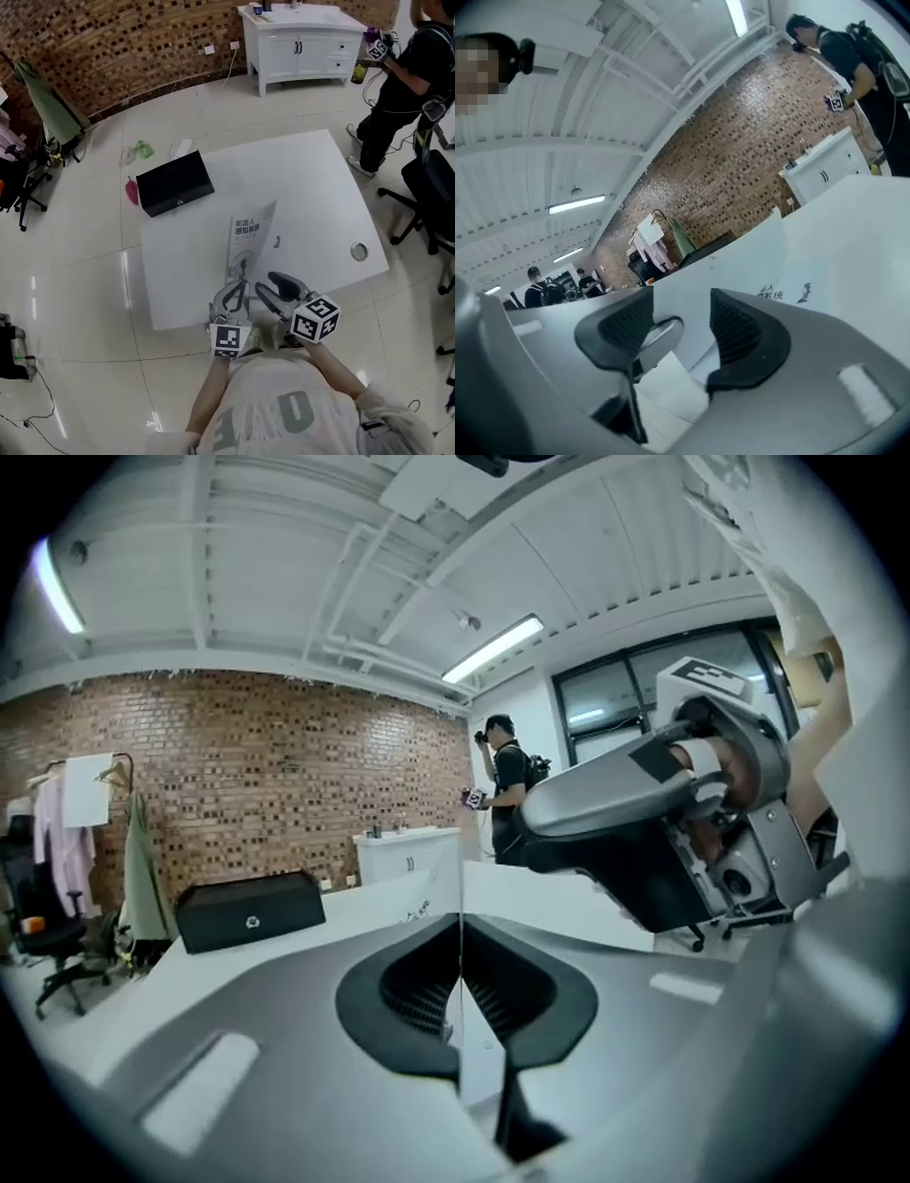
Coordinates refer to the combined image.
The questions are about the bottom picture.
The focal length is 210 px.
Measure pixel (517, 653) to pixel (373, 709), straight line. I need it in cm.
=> 192.5 cm
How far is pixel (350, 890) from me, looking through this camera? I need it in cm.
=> 48.6 cm
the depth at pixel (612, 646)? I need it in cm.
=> 173.2 cm
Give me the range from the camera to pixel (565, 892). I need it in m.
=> 0.395 m
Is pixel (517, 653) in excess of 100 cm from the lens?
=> Yep
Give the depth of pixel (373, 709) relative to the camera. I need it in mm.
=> 2207 mm
